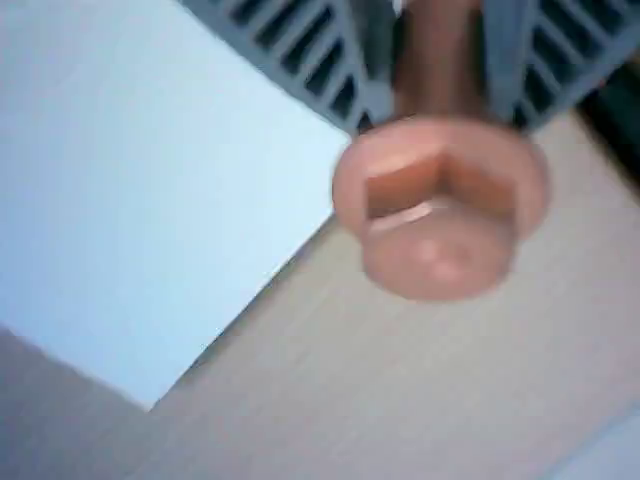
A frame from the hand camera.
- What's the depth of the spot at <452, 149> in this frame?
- 2.6 in.
